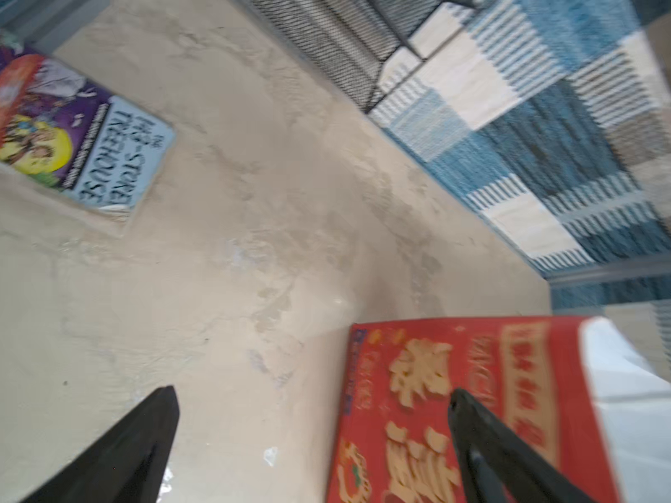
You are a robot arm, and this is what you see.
The camera sees the spot at (x=89, y=88) at a depth of 0.257 m.
The actual distance between the spot at (x=615, y=152) and the spot at (x=574, y=187) is close to 0.091 m.
The estimated depth of the spot at (x=137, y=295) from the camera is 0.261 m.
In camera coordinates, the spot at (x=615, y=152) has a depth of 0.563 m.
